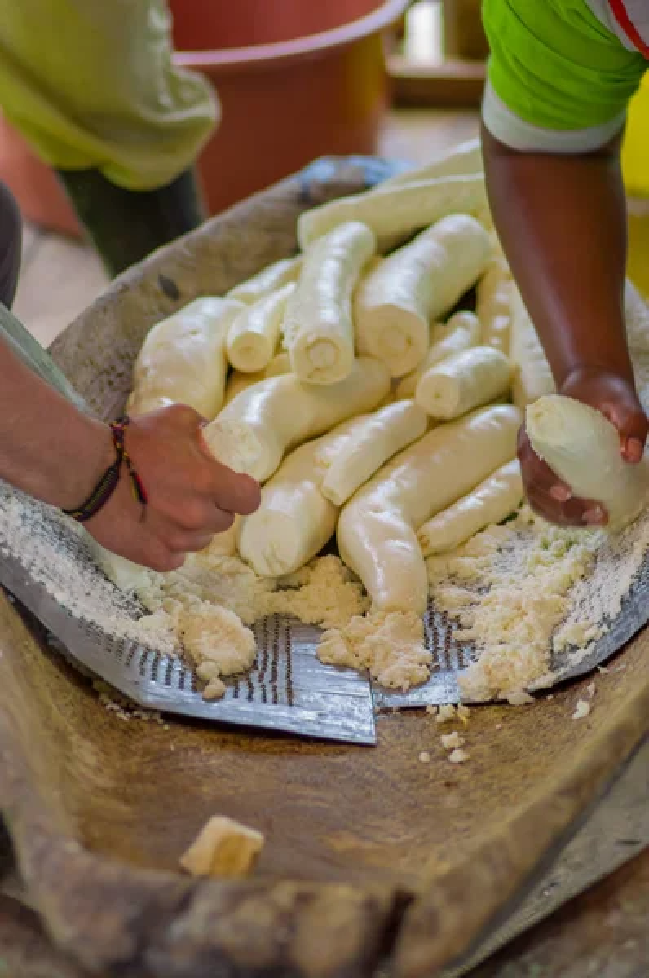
How far away from the viewer does the beaded bracelet at 111,478 sit in cm? -> 92.3
Can you tell how far the peeled cassava root at 419,501 is from the camera in cm? -> 113.5
Give me the depth of the spot at 525,119. Answer in cm. -> 108.0
